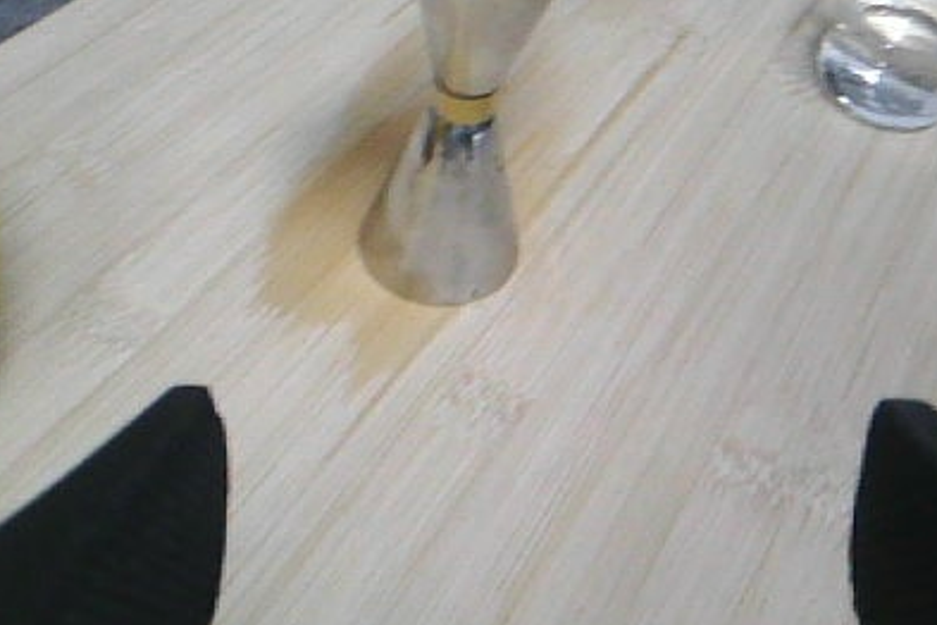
Q: From the wrist camera, does the jigger show up left or right of the gripper?
A: left
Q: Still short of the jigger after the jaws advance 30 centimeters straight ahead?
A: No.
Q: How far above or below the gripper's pointing line is the jigger in the wrist camera image? I need it in cm. Just the number. Count up as positive.
A: 0.6
